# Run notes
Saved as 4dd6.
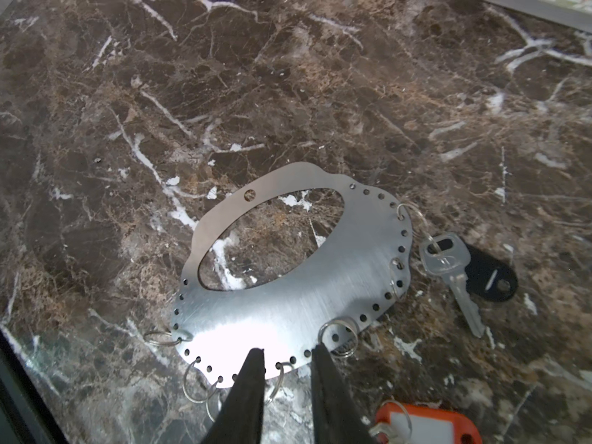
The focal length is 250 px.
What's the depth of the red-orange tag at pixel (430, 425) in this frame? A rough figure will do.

approx. 13 centimeters

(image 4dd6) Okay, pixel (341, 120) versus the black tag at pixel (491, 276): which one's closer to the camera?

the black tag at pixel (491, 276)

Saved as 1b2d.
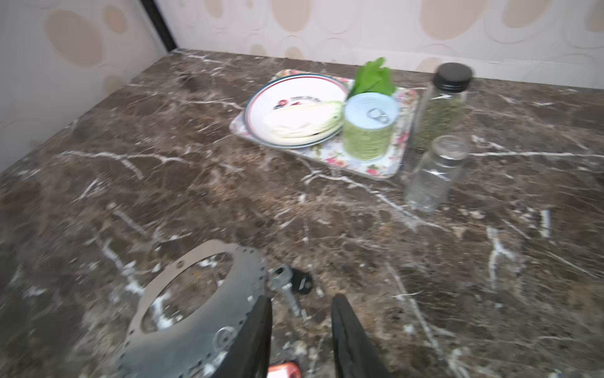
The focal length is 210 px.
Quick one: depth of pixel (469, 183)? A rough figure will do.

approx. 29 centimeters

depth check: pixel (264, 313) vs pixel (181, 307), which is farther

pixel (181, 307)

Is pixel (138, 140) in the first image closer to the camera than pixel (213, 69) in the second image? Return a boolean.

true

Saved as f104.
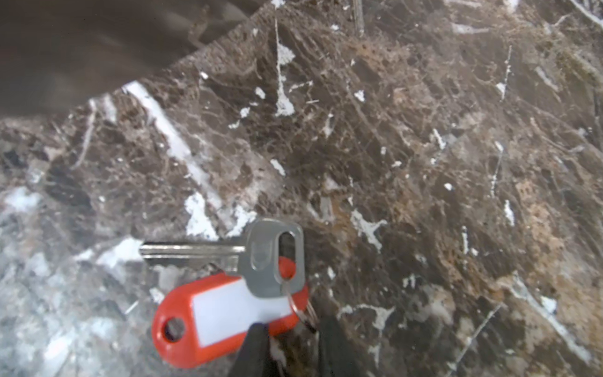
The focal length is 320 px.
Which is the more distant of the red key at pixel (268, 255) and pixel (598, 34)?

pixel (598, 34)

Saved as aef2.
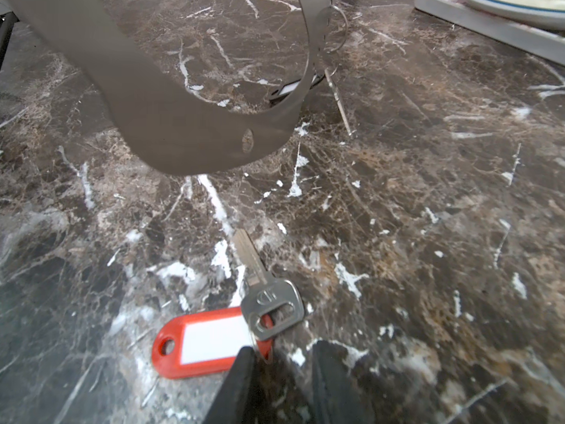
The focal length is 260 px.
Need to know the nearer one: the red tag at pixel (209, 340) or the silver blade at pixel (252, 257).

the red tag

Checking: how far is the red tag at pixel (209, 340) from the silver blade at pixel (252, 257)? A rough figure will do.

approx. 4 centimeters

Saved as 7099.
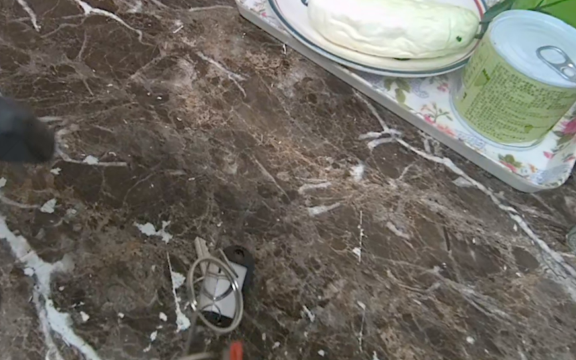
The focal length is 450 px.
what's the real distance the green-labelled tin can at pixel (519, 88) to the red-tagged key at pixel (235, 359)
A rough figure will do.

approx. 28 centimeters

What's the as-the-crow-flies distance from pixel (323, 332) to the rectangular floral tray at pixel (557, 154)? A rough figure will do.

approx. 23 centimeters

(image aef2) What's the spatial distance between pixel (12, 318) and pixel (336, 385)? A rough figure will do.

approx. 15 centimeters

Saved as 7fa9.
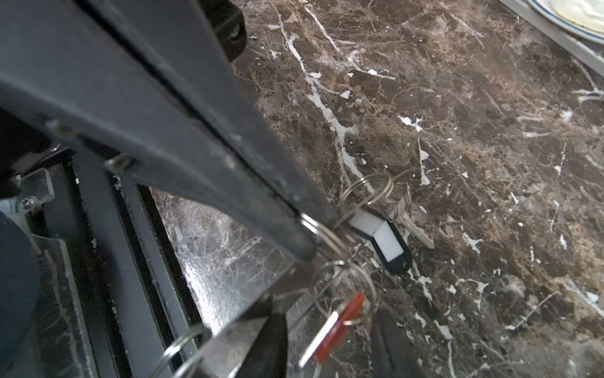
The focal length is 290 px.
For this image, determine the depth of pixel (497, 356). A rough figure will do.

approx. 18 centimeters

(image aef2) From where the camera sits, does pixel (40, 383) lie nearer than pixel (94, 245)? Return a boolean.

true

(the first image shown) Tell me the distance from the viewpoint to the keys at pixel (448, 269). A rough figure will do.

approx. 15 centimeters

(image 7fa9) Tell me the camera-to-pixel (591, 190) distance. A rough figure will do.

approx. 21 centimeters

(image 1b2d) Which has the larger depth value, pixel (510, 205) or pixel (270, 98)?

pixel (270, 98)

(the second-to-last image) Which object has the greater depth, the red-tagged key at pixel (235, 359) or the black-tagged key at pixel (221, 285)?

the black-tagged key

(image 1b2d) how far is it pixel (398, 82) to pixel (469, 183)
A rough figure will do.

approx. 25 centimeters

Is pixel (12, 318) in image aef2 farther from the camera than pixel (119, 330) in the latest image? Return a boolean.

false

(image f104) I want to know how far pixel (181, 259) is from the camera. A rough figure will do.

approx. 10 centimeters

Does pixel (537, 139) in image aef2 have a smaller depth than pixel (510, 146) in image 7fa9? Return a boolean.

true

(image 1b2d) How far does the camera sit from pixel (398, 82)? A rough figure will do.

approx. 44 centimeters

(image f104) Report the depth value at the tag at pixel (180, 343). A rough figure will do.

approx. 10 centimeters

